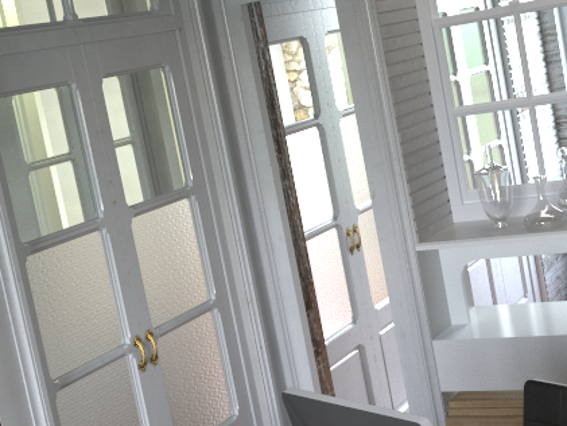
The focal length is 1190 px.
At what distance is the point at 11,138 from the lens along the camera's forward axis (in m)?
3.48

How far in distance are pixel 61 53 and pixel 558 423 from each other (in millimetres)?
1836

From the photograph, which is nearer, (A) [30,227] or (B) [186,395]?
(A) [30,227]

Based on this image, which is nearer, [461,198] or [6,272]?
[6,272]

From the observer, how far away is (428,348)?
419 cm

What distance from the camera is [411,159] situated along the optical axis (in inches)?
163

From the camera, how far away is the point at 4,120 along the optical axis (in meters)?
3.46

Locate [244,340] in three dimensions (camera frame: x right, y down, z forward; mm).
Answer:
(-141, 465, 4379)

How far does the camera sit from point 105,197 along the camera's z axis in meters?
3.79

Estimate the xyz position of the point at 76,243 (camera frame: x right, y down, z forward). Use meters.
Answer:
(-0.63, 0.09, 3.68)

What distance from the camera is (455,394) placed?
14.2 ft

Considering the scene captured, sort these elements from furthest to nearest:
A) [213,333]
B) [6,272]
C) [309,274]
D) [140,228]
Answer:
[309,274] > [213,333] > [140,228] > [6,272]

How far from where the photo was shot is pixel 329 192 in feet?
16.7

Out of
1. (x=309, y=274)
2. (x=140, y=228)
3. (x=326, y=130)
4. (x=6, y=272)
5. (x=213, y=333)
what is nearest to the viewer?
(x=6, y=272)

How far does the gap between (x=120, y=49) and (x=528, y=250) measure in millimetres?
1556

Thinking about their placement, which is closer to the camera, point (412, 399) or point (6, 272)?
point (6, 272)

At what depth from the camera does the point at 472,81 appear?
4279 mm

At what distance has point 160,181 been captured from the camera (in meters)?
4.08

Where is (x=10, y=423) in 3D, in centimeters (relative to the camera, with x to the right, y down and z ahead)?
(-74, 57, 329)

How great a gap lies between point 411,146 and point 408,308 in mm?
566

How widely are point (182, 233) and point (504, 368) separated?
120 cm

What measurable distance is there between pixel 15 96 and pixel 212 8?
105cm

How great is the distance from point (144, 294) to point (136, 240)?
18cm
